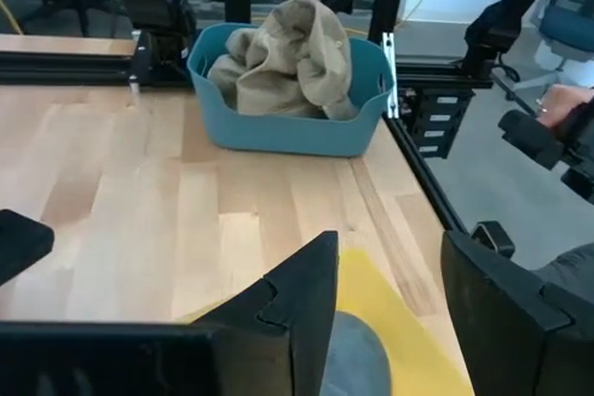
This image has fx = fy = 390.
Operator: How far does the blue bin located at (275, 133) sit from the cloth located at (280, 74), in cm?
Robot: 8.0 cm
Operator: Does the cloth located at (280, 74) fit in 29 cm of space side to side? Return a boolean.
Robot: true
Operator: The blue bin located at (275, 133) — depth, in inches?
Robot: 21.3 in
